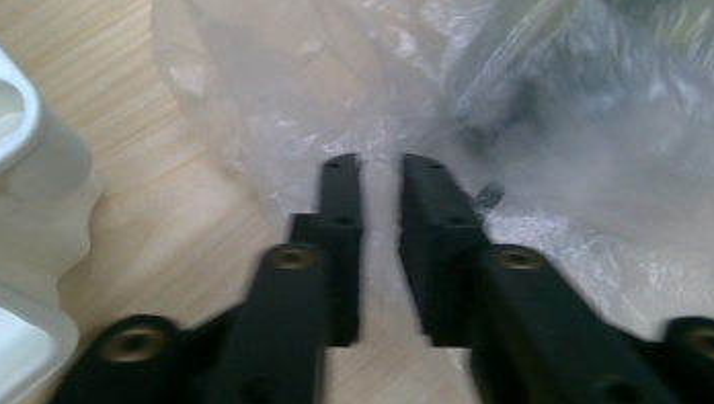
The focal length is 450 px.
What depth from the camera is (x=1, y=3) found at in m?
0.173

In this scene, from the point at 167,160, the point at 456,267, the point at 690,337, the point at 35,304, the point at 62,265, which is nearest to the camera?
the point at 690,337

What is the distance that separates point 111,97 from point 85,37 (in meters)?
0.030

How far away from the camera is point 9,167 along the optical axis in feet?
0.259

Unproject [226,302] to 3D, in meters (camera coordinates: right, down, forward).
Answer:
(-0.044, 0.034, 0.149)

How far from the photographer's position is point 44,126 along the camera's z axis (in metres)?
0.081

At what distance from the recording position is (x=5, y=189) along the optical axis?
86 mm

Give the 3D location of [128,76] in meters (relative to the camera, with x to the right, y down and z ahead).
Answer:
(-0.089, -0.049, 0.169)

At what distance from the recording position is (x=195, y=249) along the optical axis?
153 mm

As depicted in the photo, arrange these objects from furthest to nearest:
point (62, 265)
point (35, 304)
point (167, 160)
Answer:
point (167, 160), point (62, 265), point (35, 304)

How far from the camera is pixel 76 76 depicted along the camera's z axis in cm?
16.7

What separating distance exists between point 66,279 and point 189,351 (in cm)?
11.2

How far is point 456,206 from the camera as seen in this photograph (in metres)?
0.084

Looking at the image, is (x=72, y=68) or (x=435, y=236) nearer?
(x=435, y=236)

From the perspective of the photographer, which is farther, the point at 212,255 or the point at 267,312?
the point at 212,255

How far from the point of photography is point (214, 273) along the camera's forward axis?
0.151 metres

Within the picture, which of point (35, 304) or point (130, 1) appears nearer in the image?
point (35, 304)

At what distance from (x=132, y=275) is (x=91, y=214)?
2.7 cm

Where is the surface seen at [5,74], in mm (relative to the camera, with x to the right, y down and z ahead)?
(-66, -24, 80)

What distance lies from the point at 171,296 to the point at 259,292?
9.5 cm

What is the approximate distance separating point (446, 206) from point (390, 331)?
7.9 cm

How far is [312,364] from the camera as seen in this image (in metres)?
0.054

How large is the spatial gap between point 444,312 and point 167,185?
118 millimetres
